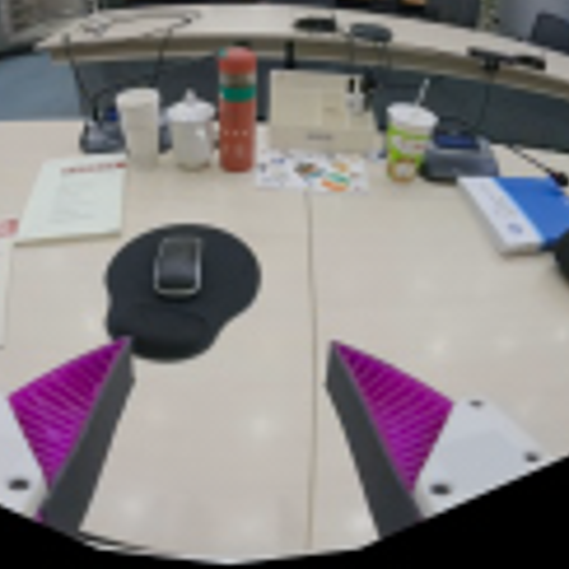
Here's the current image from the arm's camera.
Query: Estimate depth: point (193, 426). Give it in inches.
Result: 15.8in or so.
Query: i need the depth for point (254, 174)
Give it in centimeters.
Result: About 73.3cm.
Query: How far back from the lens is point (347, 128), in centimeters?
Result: I'd estimate 77.8cm.
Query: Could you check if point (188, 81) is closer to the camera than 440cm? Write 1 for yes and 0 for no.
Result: 1
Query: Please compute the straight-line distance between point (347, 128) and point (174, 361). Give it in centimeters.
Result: My estimate is 57.6cm.
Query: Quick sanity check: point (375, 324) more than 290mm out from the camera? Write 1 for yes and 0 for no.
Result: 1
